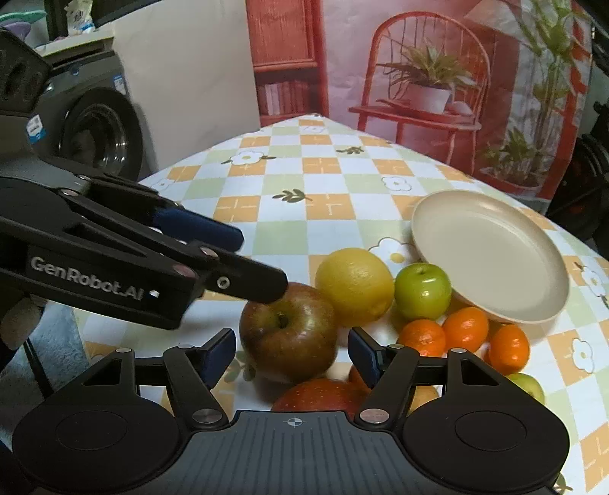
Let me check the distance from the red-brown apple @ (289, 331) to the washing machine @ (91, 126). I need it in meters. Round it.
1.27
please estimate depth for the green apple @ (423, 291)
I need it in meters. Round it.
0.18
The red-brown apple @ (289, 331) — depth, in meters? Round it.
0.14
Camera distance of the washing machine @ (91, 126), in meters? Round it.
0.86
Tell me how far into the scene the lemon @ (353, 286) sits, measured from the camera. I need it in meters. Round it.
0.18
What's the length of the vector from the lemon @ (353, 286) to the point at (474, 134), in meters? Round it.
0.92
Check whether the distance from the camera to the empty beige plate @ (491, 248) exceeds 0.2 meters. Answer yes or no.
Yes.
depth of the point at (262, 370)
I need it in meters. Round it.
0.14
